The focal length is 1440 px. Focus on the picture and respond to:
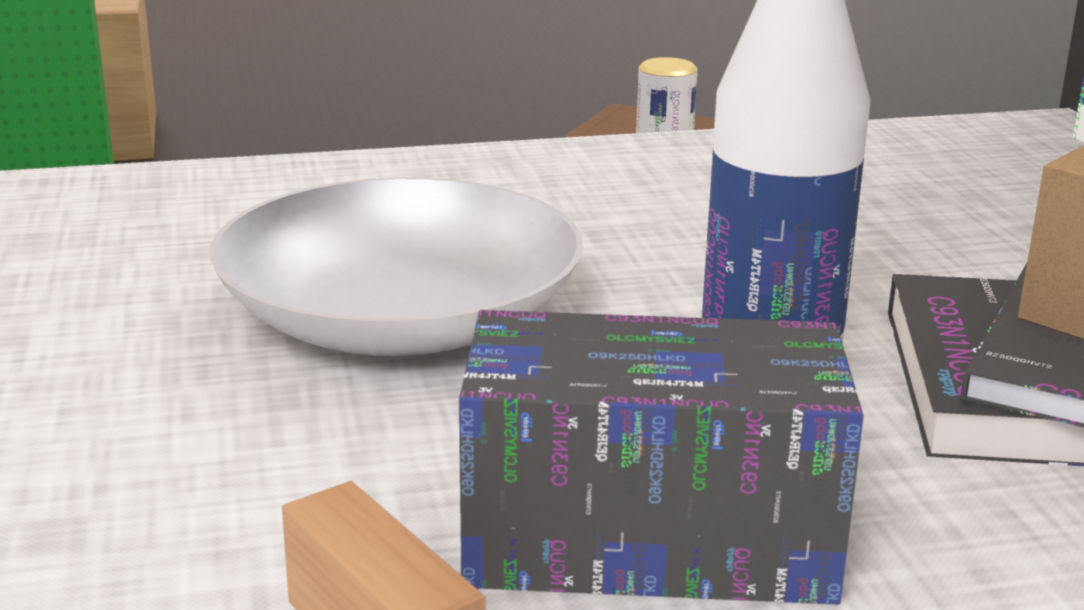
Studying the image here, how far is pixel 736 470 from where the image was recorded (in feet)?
1.558

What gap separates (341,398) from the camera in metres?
0.625

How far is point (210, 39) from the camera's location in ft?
13.282

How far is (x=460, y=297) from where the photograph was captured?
2.334 feet

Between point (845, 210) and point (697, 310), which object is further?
point (697, 310)

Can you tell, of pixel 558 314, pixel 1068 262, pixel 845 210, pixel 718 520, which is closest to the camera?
pixel 718 520

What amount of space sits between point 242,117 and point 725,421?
3.081 metres

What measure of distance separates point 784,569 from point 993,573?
0.270ft

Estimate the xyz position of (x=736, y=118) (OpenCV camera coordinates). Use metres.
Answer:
(0.075, -0.072, 0.554)

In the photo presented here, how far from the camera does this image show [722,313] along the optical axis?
589 mm

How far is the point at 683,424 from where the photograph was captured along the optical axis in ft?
1.538

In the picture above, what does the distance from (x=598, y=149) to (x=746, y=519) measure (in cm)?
48.0

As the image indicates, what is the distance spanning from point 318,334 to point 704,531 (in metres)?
0.212

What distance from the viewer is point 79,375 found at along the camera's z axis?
641 millimetres

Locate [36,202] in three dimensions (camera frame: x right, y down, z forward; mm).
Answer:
(-293, -59, 832)

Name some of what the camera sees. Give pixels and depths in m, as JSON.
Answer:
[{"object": "box", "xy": [657, 457], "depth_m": 0.474}]

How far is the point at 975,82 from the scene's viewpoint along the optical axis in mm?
3761

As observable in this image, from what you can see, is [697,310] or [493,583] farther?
[697,310]
